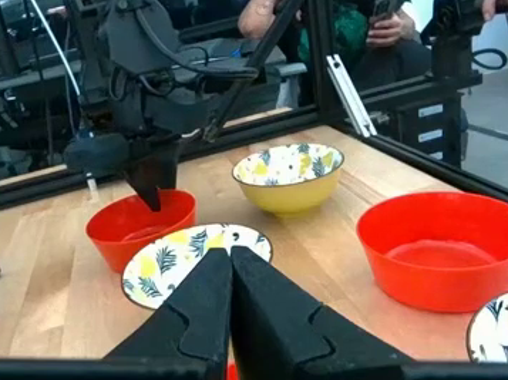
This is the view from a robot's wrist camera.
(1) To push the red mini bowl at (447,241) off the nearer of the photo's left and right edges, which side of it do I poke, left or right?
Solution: Left.
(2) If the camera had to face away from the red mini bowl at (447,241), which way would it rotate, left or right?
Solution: Left.
